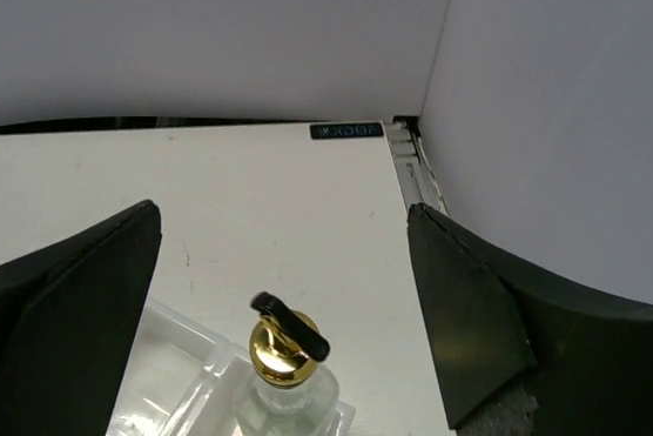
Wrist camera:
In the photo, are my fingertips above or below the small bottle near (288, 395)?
The fingertips appear above the small bottle near (288, 395) in the photo.
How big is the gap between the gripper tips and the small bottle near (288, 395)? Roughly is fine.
Looks like 13cm.
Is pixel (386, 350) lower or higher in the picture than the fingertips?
Pixel (386, 350) is lower in the picture.
